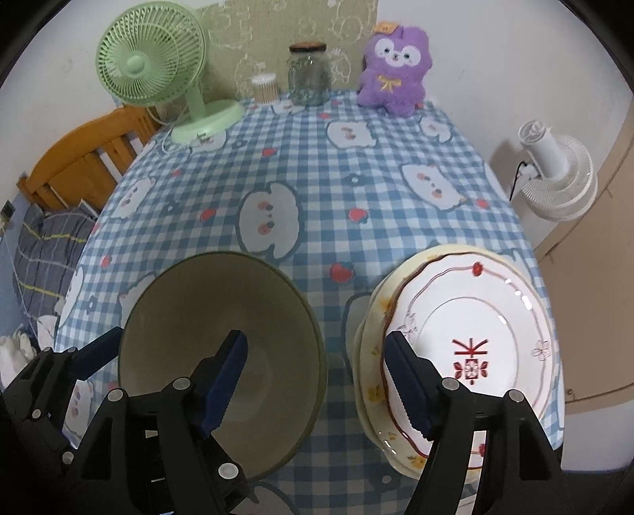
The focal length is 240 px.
[request] What distance is there between the red character located at (471,352) and the point at (228,367) (millimetres)? Answer in JSON.
[reply] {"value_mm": 188}
[request] Are the camera and the point at (411,377) less than 50 mm apart? Answer in JSON.
[reply] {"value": false}
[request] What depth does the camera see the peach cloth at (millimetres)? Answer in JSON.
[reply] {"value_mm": null}
[request] Find the pale yellow flowered plate and give the pixel. Answer in JSON.
[reply] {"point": [371, 345]}
[request] Where in the image can you see the table? Answer in JSON.
[reply] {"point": [317, 166]}
[request] Give me the range from the camera to the point at (369,239). Give it in millimetres. Answer in JSON.
[reply] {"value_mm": 257}
